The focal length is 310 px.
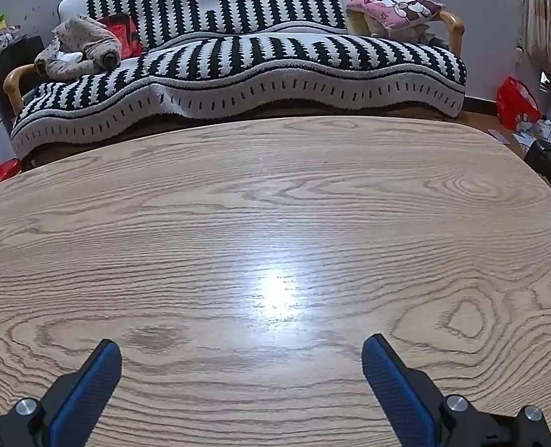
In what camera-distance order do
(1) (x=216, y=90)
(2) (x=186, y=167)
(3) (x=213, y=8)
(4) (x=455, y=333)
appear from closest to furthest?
(4) (x=455, y=333), (2) (x=186, y=167), (1) (x=216, y=90), (3) (x=213, y=8)

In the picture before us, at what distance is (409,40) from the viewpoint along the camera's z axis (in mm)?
930

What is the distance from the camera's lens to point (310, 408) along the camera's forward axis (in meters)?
0.175

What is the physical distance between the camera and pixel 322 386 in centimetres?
18.7

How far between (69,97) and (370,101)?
97.1 centimetres

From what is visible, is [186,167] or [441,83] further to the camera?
[441,83]

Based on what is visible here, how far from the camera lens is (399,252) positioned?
27.2 cm

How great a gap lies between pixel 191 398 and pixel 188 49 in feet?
3.469

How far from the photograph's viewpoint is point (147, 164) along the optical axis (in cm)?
41.5

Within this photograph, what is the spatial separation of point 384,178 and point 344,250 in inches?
5.26

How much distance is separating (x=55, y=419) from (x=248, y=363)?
6.36 inches

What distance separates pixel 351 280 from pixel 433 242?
102 mm

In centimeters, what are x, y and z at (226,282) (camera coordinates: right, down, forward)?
(-4.1, 5.0, 25.6)

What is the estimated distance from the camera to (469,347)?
19.6 cm

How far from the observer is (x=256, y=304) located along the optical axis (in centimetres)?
23.9

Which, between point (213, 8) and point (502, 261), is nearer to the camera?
point (502, 261)

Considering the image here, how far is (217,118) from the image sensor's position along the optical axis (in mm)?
881

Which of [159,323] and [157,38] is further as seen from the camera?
[157,38]

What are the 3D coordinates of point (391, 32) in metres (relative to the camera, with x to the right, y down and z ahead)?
(0.438, -0.704, 0.913)

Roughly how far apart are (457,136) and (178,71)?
29.67 inches

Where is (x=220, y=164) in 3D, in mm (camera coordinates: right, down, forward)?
(-71, -78, 395)

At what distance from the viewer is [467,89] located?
1.606 metres

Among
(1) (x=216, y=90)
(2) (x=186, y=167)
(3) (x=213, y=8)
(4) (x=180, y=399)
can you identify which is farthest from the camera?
(3) (x=213, y=8)
